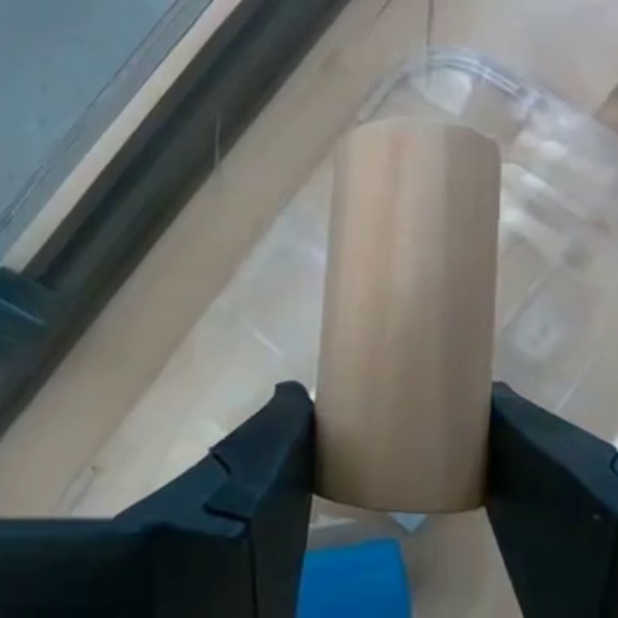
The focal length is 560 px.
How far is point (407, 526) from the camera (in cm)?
16.9
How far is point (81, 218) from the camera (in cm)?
18.5
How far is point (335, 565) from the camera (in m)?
0.154
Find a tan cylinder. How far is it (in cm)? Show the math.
Pixel: (409, 297)
Edge pixels: (397, 510), (417, 120)
Size in pixels = √((417 - 397)² + (510 - 120)²) = 391 px
Real size ≈ 6.1 cm
Distance from the camera = focal length × real size / size in pixels = 560 × 6.1 / 391 = 8.7 cm
